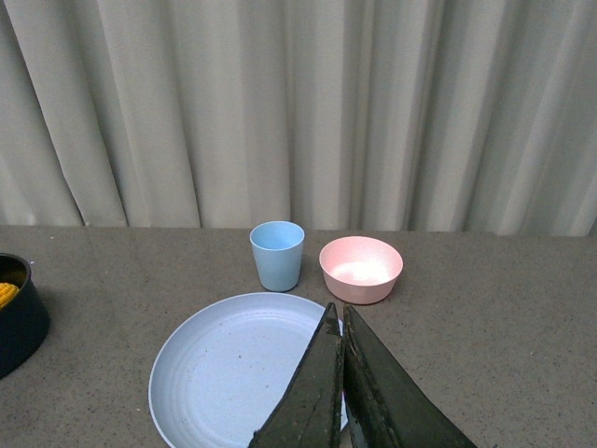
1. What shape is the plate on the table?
The plate is round.
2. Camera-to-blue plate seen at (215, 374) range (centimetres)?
40.9 centimetres
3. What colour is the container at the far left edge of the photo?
Black
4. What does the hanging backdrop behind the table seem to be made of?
Fabric
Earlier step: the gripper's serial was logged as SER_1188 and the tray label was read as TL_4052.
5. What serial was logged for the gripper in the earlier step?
The gripper's serial was logged as SER_1188.
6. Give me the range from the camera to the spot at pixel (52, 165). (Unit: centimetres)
65.2 centimetres
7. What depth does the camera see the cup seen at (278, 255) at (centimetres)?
49.5 centimetres
